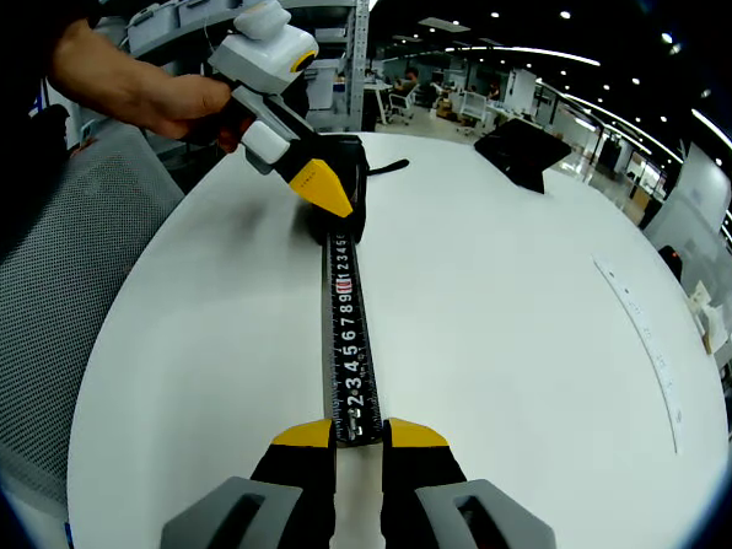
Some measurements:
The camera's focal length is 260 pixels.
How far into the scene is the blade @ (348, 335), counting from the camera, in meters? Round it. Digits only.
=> 0.15
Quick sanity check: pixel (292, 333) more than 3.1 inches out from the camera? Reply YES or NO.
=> YES
